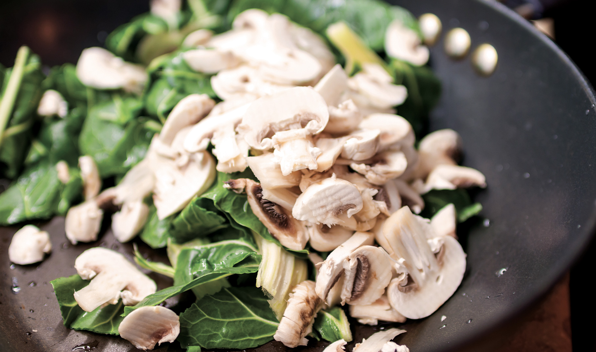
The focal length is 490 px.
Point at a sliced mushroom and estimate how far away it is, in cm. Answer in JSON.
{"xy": [420, 266], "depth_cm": 20.8}
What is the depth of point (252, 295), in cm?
21.4
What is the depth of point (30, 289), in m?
0.23
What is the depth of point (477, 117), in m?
0.28
